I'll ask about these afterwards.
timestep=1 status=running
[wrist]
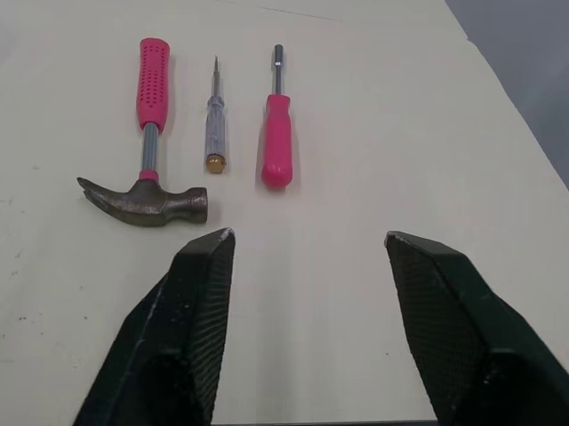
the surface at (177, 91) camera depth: 0.26 metres
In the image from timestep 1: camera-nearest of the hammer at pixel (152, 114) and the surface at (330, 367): The surface at (330, 367)
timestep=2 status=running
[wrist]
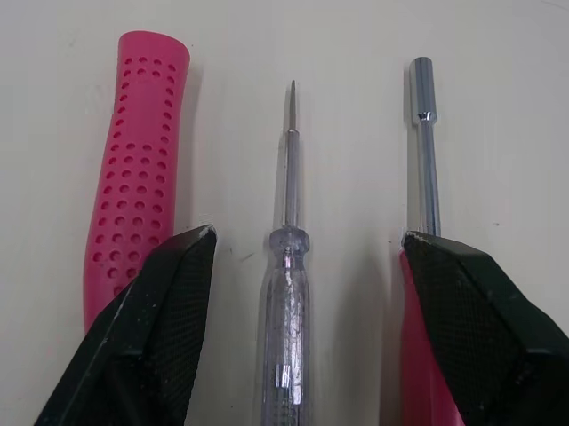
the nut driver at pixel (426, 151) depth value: 0.13 metres
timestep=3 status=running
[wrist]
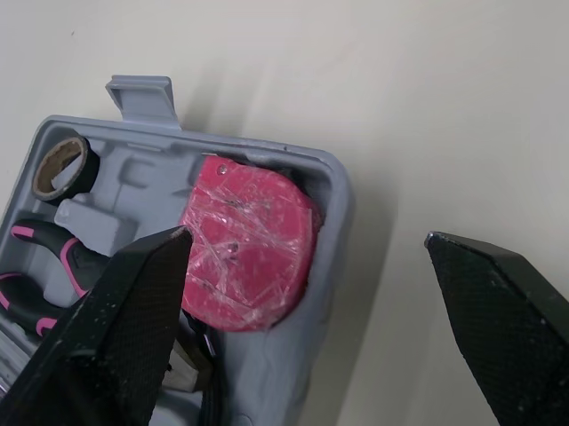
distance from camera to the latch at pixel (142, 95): 0.15 metres
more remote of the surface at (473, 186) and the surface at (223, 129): The surface at (223, 129)
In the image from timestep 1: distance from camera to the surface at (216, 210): 0.21 metres
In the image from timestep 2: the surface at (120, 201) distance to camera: 0.09 metres
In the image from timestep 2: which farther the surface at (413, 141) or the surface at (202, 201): The surface at (413, 141)
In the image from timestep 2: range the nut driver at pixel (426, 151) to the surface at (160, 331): 0.11 metres
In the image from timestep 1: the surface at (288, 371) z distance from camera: 0.17 metres
